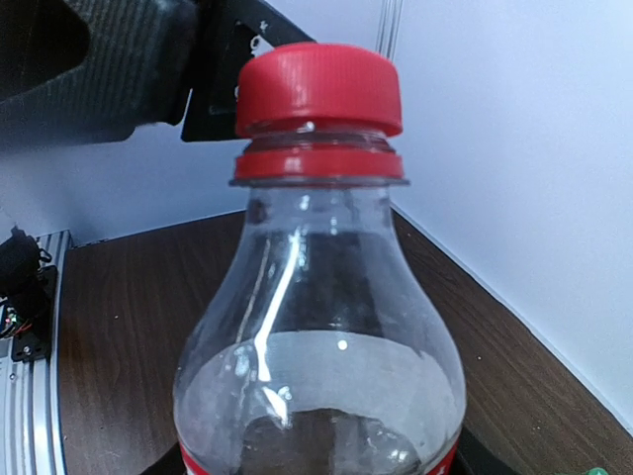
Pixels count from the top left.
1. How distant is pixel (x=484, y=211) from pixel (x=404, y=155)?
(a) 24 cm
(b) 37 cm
a
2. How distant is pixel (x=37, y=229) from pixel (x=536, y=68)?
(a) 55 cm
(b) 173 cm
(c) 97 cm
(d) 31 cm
c
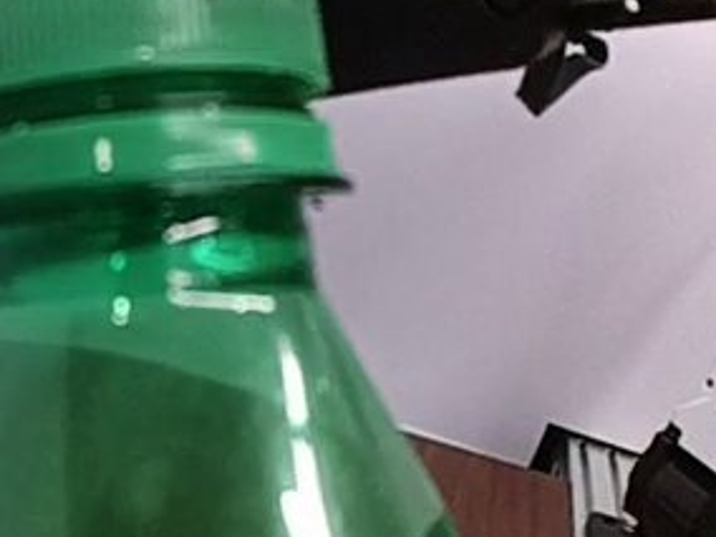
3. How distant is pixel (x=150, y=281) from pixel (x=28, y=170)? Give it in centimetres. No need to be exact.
1 cm
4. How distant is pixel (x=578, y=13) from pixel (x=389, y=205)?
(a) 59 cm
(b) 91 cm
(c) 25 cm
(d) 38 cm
a
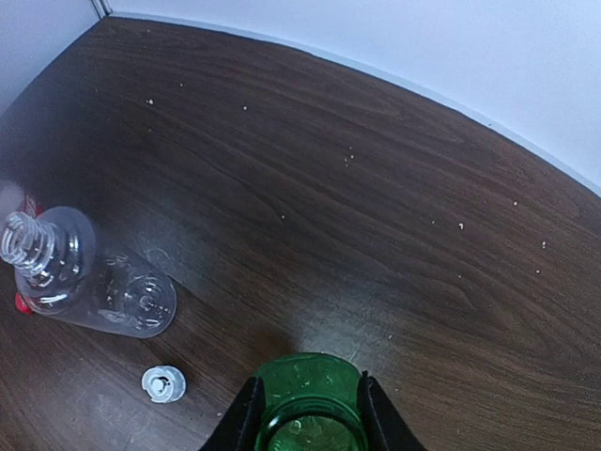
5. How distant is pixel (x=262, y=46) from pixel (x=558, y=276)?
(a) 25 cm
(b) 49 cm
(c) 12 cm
b
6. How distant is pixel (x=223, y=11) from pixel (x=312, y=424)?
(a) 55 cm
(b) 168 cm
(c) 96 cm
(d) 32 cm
a
